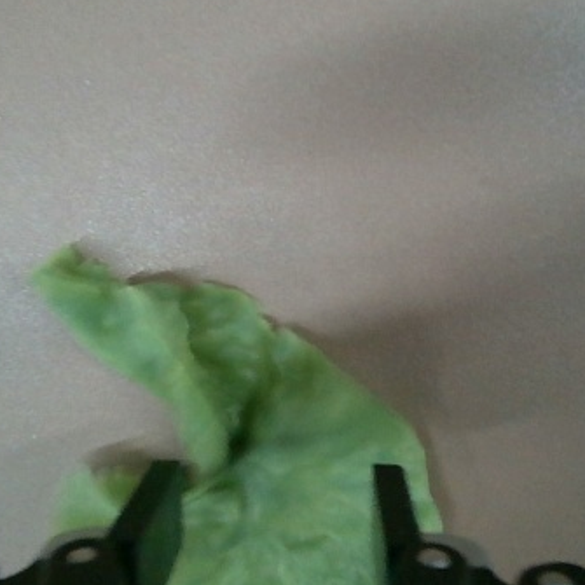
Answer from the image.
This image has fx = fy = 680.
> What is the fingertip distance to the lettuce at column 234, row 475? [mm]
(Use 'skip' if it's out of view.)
About 46 millimeters
